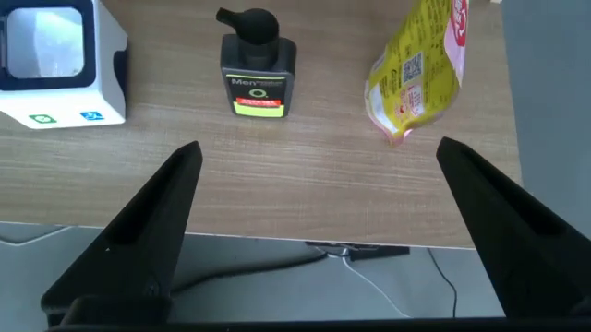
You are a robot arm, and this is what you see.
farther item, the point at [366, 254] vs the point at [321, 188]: point at [366, 254]
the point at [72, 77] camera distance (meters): 0.267
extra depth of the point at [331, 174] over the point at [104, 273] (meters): 0.271
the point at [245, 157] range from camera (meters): 0.332
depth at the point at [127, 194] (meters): 0.308
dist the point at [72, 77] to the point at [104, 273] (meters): 0.275
